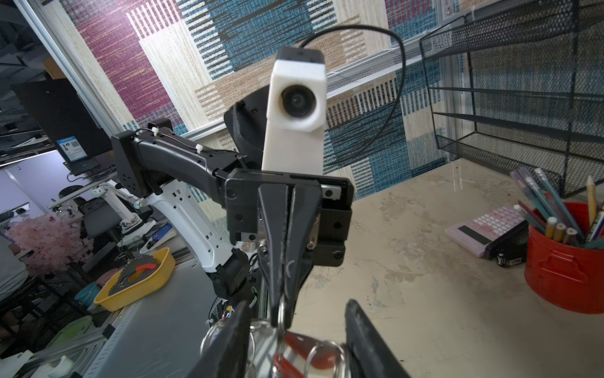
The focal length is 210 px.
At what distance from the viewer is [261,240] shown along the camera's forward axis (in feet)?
0.439

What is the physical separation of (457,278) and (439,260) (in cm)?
4.6

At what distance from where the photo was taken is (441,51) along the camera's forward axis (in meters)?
0.531

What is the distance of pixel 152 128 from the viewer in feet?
1.151

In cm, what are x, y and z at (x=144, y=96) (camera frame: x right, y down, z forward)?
(-46.4, -25.4, 63.8)

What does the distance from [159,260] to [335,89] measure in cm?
87.1

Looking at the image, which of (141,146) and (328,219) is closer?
(328,219)

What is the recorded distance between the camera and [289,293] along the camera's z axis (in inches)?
4.02

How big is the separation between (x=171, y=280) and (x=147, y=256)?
161 millimetres

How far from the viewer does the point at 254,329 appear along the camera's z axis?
0.319 feet

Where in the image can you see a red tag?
(302, 355)

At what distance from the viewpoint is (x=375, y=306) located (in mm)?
418

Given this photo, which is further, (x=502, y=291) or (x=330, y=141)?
(x=330, y=141)

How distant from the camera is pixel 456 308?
0.361 meters

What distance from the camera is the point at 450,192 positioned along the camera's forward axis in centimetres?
59.9

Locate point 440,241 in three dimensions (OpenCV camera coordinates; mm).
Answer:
(320, 117, 479)

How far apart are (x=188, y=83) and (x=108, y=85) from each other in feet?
0.760

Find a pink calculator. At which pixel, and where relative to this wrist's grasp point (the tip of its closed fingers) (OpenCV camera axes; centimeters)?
(483,229), offset (39.0, 3.4, 35.0)

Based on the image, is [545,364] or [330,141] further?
[330,141]
